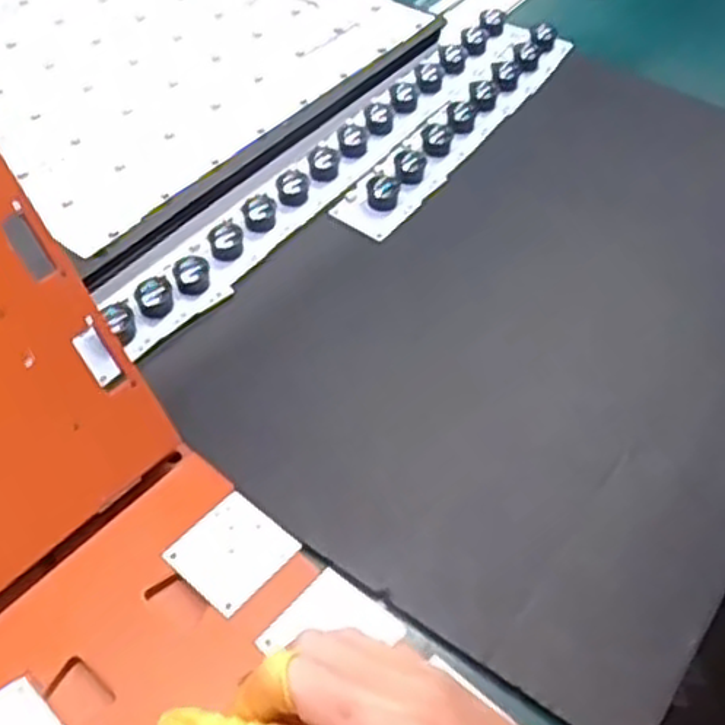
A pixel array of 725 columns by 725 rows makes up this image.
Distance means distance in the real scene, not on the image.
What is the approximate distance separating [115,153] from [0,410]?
11.44 inches

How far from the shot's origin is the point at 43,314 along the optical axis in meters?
0.406

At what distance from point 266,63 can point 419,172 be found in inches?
6.80

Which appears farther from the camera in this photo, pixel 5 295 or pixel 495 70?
pixel 495 70

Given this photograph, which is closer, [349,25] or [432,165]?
[432,165]

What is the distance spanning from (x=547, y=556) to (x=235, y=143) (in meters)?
0.351

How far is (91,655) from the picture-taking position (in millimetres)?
393

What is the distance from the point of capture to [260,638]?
15.85 inches

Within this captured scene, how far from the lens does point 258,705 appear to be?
0.325 m

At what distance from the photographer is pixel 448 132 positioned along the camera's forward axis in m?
0.656

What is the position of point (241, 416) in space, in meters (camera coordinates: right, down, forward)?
(-0.067, 0.030, 0.517)

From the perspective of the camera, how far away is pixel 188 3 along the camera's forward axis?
761 mm

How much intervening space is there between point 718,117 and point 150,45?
43.8 centimetres

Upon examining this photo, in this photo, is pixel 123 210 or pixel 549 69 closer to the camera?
pixel 123 210

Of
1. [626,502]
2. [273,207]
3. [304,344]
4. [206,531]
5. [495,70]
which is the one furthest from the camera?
[495,70]

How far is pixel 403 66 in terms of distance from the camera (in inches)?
28.58

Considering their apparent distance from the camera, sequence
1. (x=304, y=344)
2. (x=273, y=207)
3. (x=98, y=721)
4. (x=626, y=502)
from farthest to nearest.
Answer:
(x=273, y=207) → (x=304, y=344) → (x=626, y=502) → (x=98, y=721)

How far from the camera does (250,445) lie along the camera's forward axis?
503mm

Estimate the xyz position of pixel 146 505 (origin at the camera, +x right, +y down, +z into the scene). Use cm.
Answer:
(-10.2, 6.7, 43.9)

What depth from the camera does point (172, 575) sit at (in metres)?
0.418

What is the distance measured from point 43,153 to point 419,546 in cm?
38.0

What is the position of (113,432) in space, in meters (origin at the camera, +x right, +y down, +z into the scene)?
(-0.116, 0.032, 0.431)
